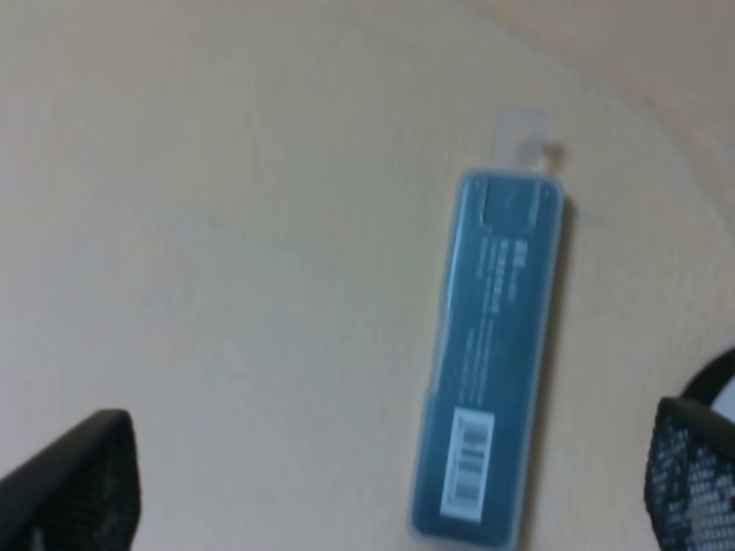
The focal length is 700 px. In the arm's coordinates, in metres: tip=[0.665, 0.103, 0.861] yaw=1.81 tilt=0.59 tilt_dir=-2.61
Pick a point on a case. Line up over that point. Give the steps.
Case: pixel (488, 418)
Spot straight below the gripper: (427, 425)
Offset right in the image ~ 0.018 m
Offset up in the image ~ 0.002 m
Image right, in the arm's axes = (cos(yaw), sin(yaw)) = (cos(1.81), sin(1.81)) = (-0.237, 0.972)
Image up, in the arm's axes = (-sin(yaw), cos(yaw)) = (-0.972, -0.237)
Move = offset right * image right + offset up * image up = 0.018 * (-0.237, 0.972) + 0.002 * (-0.972, -0.237) = (-0.006, 0.017) m
Target = tip + move = (0.665, 0.103) + (-0.006, 0.017) = (0.659, 0.120) m
Length of the move = sqrt((-0.006)**2 + 0.017**2) = 0.018 m
Lined up to begin with (within 0.02 m)? 0.018 < 0.02, so yes
